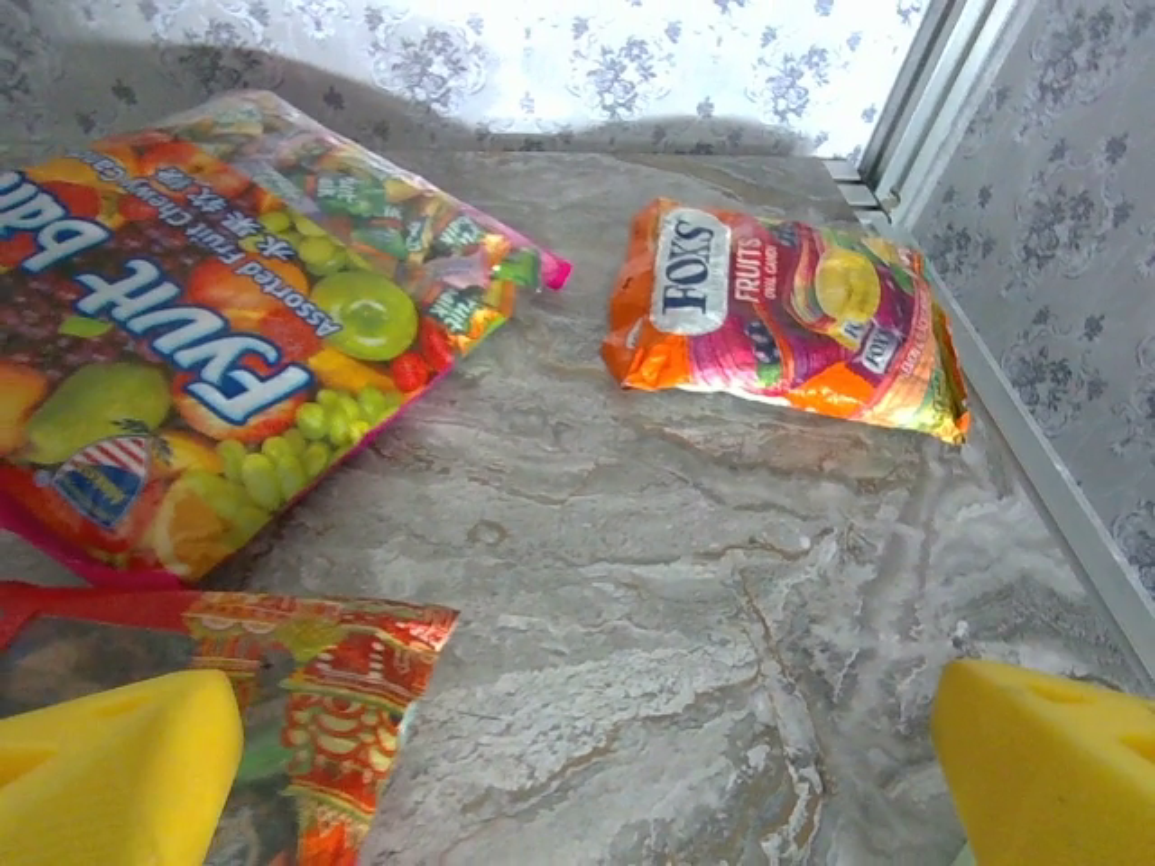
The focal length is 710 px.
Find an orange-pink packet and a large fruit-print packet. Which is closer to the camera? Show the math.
Orange-pink packet: at (794, 316), depth ≈ 31.3 cm
Large fruit-print packet: at (217, 343), depth ≈ 24.9 cm
Compare the depths: 24.9 < 31.3
Answer: large fruit-print packet
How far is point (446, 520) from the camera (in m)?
0.267
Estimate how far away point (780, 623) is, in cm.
25.5
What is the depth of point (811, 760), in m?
0.226
